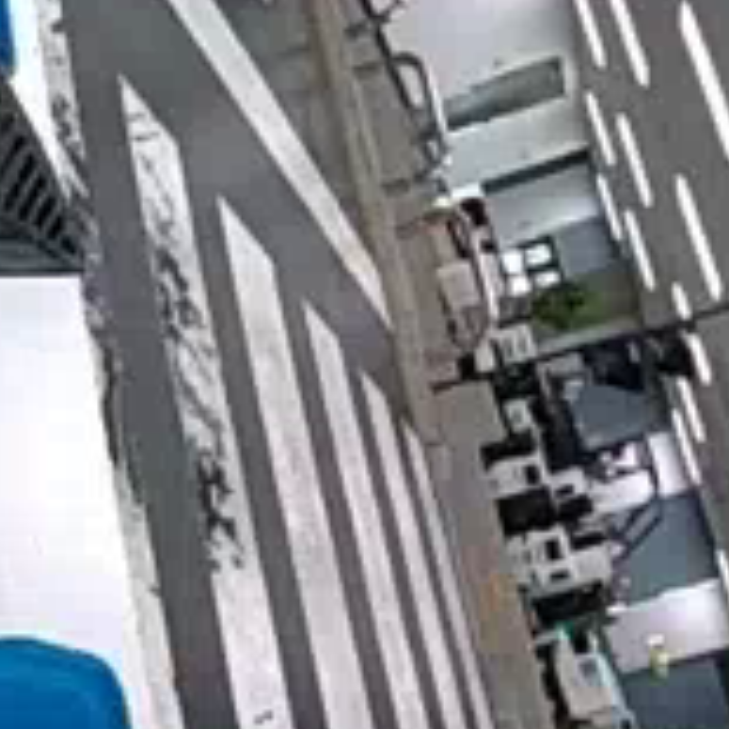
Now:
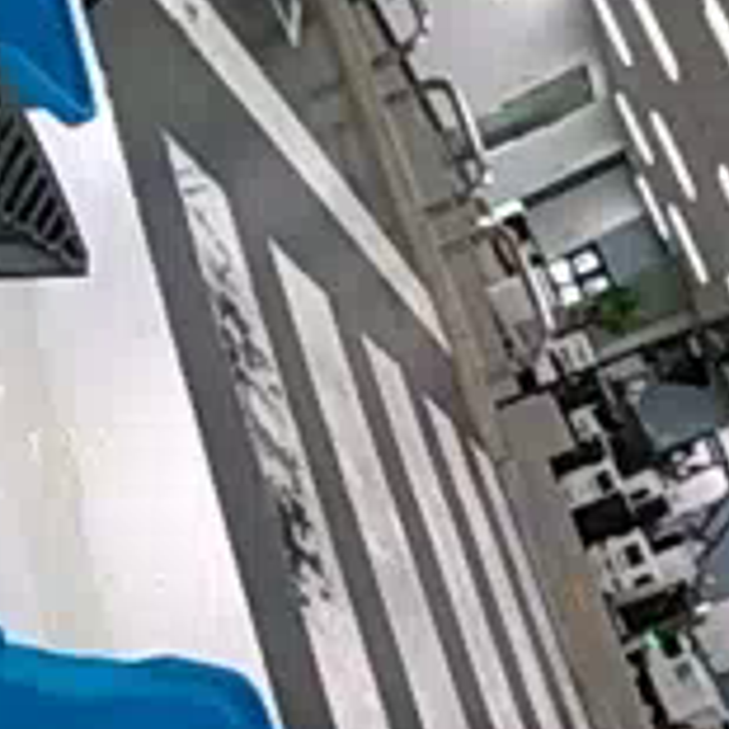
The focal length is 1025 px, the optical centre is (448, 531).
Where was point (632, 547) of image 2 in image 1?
[552, 542]
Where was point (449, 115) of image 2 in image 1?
[417, 92]
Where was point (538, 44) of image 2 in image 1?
[514, 30]
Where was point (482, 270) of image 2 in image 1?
[434, 251]
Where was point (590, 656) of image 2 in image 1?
[499, 645]
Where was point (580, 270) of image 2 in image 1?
[532, 262]
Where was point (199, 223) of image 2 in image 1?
[147, 172]
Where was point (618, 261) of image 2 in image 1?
[570, 257]
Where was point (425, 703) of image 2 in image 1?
[328, 679]
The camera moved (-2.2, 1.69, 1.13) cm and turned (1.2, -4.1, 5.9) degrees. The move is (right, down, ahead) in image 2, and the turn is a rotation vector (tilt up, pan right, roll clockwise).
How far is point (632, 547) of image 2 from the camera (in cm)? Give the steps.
In image 1: (552, 542)
Lens distortion: small
Corrected for the turn = (552, 542) rotated by (-1.2, 4.1, -5.9) degrees = (628, 549)
Shift in x = 628 - 632 = -4 px, too small to triangulate
Estimated depth ≈ 976.4 cm
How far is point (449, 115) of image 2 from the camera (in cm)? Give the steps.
In image 1: (417, 92)
Lens distortion: small
Corrected for the turn = (417, 92) rotated by (-1.2, 4.1, -5.9) degrees = (447, 119)
Shift in y = 119 - 115 = 4 px, too small to triangulate
Estimated depth ≈ 801.3 cm
